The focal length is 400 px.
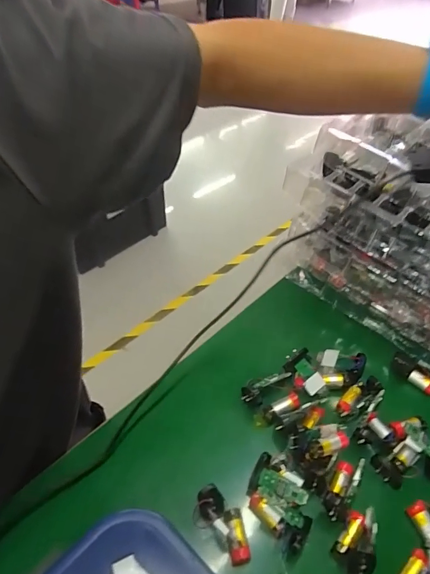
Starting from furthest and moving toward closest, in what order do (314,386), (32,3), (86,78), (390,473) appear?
(314,386)
(390,473)
(86,78)
(32,3)

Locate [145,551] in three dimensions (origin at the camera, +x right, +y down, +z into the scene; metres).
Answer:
(-0.049, 0.201, 0.319)

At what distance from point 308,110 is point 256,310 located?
25.8cm

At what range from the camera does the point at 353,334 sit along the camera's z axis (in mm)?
473

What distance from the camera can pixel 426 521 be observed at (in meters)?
0.322

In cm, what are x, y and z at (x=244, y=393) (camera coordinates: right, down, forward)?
(3.4, 10.6, 40.4)

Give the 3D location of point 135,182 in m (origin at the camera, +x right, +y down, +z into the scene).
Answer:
(-0.051, -0.072, 0.292)

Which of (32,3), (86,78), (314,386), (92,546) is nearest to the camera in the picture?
(32,3)

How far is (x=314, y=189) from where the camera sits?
0.428m

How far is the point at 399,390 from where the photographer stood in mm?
543

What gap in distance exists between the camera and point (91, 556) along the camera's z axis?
31.5 centimetres

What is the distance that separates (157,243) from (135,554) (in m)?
1.516

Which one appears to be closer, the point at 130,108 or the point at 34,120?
the point at 34,120

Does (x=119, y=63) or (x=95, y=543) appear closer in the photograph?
(x=119, y=63)

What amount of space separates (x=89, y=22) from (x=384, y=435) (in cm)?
39.0

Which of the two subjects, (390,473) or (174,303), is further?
(174,303)

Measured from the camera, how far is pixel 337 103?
0.309 metres

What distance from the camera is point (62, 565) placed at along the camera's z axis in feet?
1.011

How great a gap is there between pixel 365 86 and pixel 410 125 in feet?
0.598

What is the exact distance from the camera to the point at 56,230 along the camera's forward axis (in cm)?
25.1

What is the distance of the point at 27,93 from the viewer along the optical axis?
0.719 ft

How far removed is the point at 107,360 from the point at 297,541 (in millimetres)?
1115

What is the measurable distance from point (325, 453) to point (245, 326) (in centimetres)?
19.6
